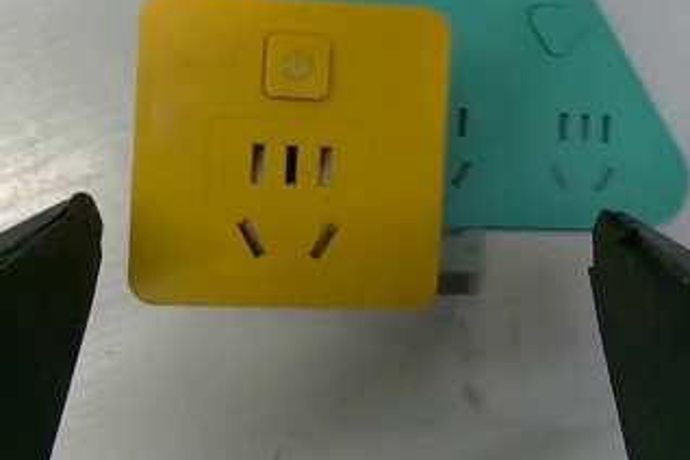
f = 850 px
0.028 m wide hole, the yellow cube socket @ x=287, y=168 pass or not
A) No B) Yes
A
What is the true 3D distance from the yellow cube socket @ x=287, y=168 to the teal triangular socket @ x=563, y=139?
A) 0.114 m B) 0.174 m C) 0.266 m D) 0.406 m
A
